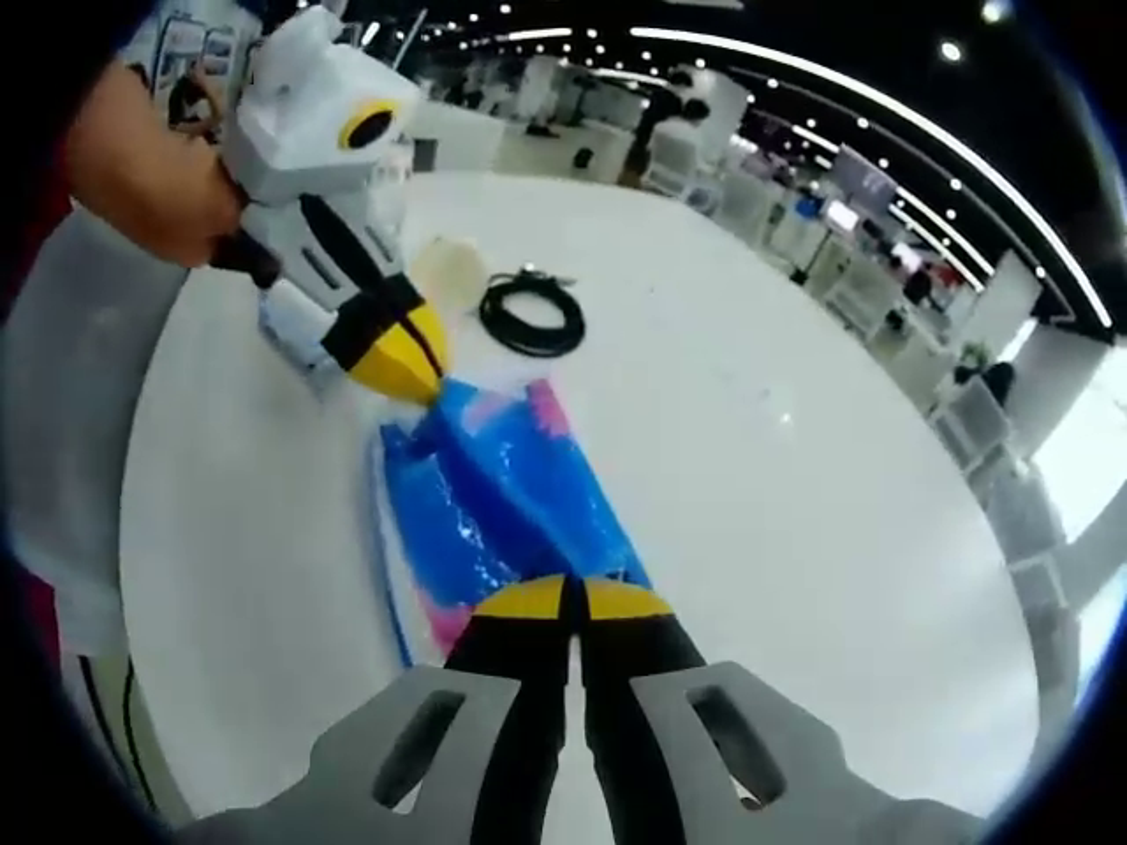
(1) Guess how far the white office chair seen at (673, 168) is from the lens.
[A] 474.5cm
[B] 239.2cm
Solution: B
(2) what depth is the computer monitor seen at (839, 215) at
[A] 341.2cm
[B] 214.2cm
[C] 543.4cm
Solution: B
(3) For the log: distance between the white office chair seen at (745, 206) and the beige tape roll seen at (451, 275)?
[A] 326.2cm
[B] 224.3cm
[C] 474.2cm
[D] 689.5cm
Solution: A
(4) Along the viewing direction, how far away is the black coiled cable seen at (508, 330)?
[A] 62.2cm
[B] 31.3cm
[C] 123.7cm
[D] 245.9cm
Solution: B
